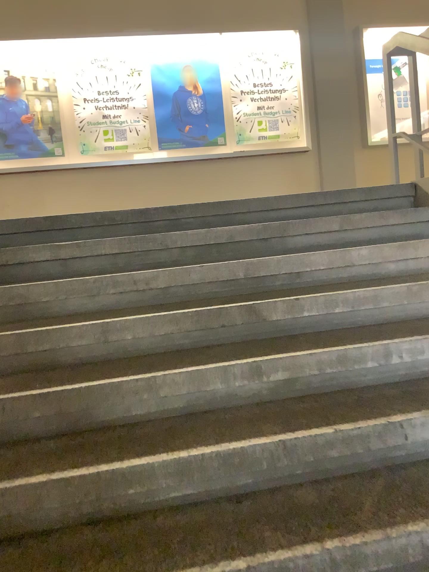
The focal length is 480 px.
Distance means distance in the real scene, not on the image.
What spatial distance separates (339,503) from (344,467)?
166 millimetres

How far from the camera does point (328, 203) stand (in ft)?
9.14

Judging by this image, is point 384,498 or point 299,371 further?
point 299,371

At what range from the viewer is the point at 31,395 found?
157 cm

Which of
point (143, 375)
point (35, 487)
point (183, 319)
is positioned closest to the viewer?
point (35, 487)

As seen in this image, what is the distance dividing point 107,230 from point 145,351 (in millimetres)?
983

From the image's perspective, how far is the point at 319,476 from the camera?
1458 millimetres

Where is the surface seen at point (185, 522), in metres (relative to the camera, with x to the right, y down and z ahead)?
(-0.08, 0.66, 1.28)

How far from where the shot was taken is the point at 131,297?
2141 mm

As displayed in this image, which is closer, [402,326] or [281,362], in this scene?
[281,362]

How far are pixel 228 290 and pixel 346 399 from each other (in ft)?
2.54

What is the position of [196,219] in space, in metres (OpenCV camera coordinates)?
(-0.10, -0.35, 2.72)

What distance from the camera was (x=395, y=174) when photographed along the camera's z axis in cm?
305

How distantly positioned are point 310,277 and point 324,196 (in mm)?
774

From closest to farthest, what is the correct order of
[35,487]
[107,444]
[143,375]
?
[35,487] < [107,444] < [143,375]

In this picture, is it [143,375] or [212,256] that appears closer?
[143,375]

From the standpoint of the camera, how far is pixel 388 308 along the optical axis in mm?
2047

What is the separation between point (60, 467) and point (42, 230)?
1.59 metres

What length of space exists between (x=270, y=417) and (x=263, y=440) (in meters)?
0.15

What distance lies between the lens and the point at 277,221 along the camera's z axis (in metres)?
2.66

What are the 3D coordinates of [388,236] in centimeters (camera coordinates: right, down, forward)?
(95, -23, 256)

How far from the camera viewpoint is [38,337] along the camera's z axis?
1.85m

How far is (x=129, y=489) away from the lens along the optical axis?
53.8 inches
